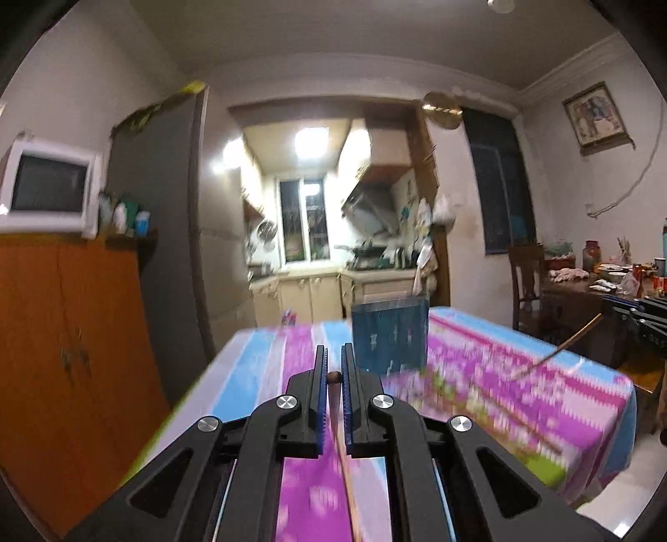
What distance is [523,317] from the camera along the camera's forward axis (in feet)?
5.373

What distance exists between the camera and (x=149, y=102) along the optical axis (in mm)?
1054

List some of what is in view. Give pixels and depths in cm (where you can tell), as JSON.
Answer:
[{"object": "thin wooden chopstick", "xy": [345, 458]}, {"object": "blue utensil holder", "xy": [389, 337], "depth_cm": 43.5}]

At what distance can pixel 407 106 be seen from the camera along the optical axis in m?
1.556

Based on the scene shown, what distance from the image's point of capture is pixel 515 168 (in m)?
1.787

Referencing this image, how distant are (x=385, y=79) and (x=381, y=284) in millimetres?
1646

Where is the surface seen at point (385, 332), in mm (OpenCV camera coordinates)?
(92, 83, 432)

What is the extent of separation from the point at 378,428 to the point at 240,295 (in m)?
1.270

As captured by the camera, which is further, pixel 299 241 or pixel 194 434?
pixel 299 241

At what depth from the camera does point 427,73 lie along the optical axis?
4.806 ft

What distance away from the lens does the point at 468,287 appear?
1.687m

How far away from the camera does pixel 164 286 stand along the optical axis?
88.0cm

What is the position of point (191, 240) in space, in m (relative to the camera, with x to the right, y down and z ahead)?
(-0.540, -0.169, 0.869)

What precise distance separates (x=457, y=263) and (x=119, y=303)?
1904mm

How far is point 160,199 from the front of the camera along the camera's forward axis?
85.3cm

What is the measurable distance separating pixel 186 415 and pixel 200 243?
2.309 feet

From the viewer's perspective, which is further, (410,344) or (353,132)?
(353,132)

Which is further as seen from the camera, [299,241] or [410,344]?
[299,241]
